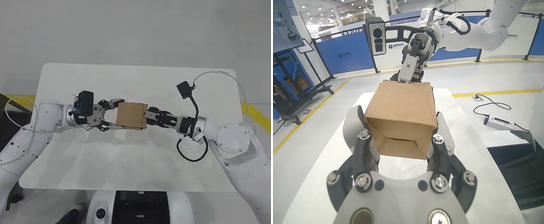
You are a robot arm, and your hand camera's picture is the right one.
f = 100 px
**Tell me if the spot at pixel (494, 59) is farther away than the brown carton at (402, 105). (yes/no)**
yes

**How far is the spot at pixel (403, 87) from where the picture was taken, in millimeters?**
The camera is 145mm from the spot at pixel (403, 87).

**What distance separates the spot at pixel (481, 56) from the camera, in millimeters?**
The spot at pixel (481, 56) sits about 2749mm away.

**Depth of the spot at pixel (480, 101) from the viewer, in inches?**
Estimated at 56.9in.

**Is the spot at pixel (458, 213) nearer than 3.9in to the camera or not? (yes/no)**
yes

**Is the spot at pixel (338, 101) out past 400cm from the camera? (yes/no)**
no

